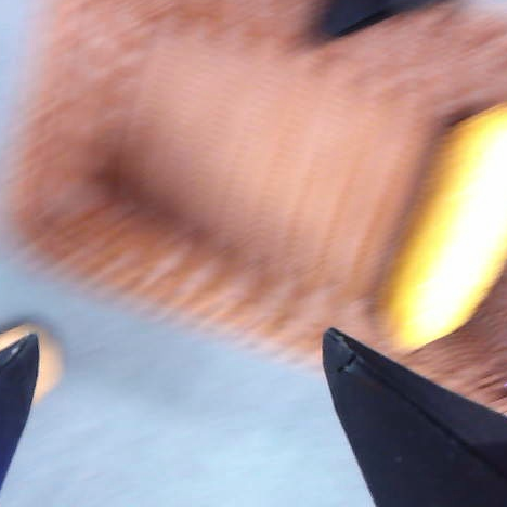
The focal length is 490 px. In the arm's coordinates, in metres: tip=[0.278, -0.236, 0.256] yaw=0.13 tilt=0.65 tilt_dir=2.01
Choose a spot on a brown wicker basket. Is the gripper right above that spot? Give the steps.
Brown wicker basket: at (221, 160)
Spot straight below the gripper: (258, 364)
Gap right in the picture ≈ -0.013 m
Gap up in the picture ≈ 0.133 m
Picture right, in the arm's axes = (cos(yaw), sin(yaw)) = (cos(0.13), sin(0.13)) = (0.992, 0.130)
Picture up, in the arm's axes = (-sin(yaw), cos(yaw)) = (-0.130, 0.992)
Move = gap right × picture right + gap up × picture up = -0.013 × (0.992, 0.130) + 0.133 × (-0.130, 0.992) = (-0.030, 0.130) m
Goal = tip + move = (0.278, -0.236) + (-0.030, 0.130) = (0.248, -0.106) m
Distance to move = √((-0.030)² + 0.130²) = 0.133 m
Lined up (within 0.02 m)? 0.133 ≥ 0.02, so no
